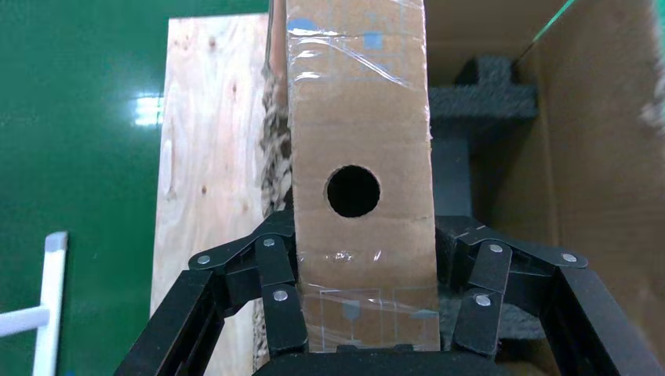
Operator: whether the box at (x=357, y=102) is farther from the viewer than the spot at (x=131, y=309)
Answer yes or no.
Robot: no
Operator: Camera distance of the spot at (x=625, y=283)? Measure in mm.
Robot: From where the picture was taken, the spot at (x=625, y=283) is about 269 mm away.
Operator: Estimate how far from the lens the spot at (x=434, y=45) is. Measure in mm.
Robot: Looking through the camera, the spot at (x=434, y=45) is about 390 mm away.
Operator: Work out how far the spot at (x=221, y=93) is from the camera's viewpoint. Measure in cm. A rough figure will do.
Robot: The camera is separated from the spot at (x=221, y=93) by 51 cm.
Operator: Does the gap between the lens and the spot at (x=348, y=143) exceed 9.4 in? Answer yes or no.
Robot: no
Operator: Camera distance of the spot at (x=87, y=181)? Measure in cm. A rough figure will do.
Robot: The distance between the lens and the spot at (x=87, y=181) is 53 cm.
